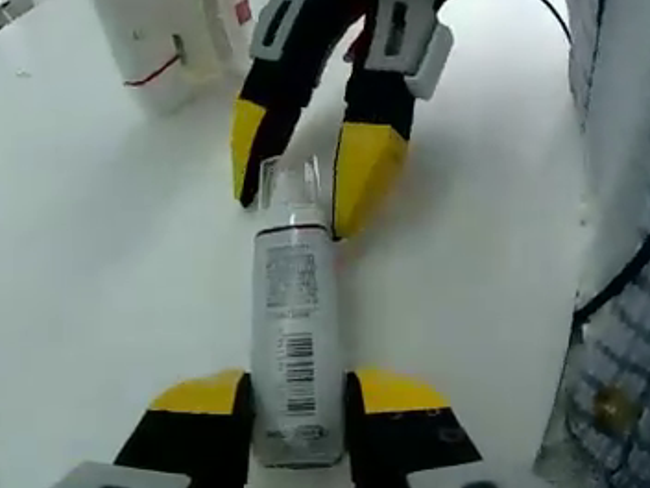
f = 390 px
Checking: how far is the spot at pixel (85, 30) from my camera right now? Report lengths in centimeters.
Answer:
Its depth is about 40.5 centimetres.
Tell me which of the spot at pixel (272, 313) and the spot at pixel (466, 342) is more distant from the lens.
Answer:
The spot at pixel (466, 342) is the farther one.
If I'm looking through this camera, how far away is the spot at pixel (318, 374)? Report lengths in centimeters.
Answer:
It's about 10.7 centimetres away.
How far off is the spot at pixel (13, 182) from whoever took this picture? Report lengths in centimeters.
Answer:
Its depth is about 22.4 centimetres.
